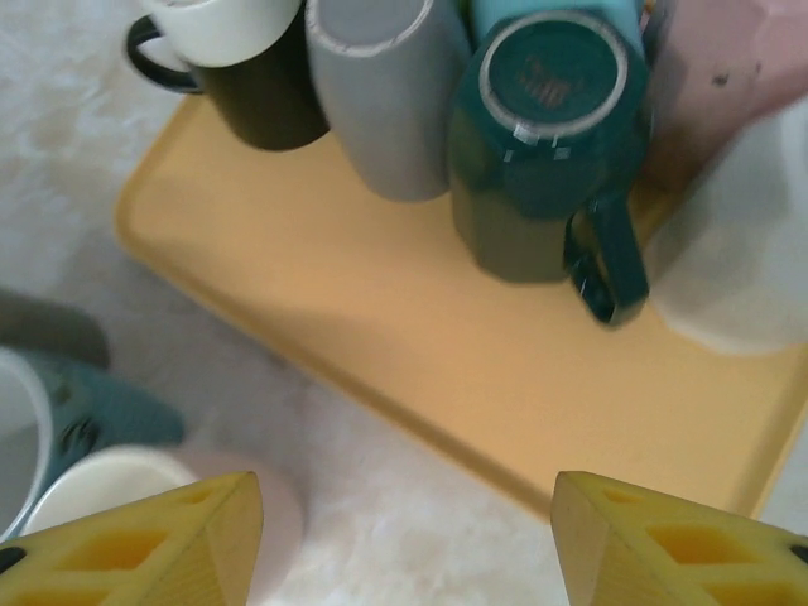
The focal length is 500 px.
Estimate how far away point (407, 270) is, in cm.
27.4
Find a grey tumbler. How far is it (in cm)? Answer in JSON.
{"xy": [379, 87], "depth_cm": 20.2}
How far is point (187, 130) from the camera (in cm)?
32.3
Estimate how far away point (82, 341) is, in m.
0.288
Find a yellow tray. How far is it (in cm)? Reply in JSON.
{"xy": [417, 328], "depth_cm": 26.6}
